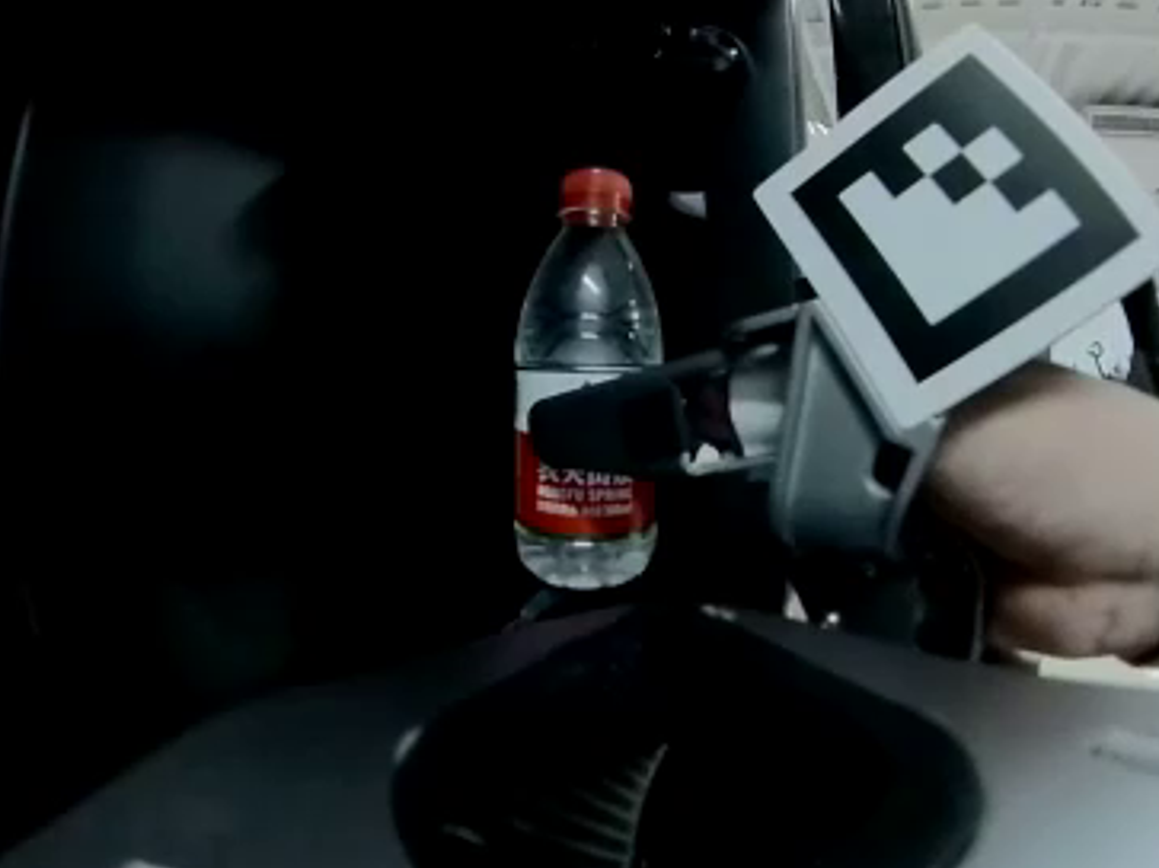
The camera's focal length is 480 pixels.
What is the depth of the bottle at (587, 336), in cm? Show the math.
True span ≈ 17.8 cm
Opposite edges: (587, 170), (587, 588)
Apparent span = 588 − 170 = 418 px
Depth = focal length × true span / apparent span = 480 × 17.8 / 418 = 20.4 cm
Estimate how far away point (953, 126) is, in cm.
10.1
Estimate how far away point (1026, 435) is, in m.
0.103
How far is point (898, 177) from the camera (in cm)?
10.6
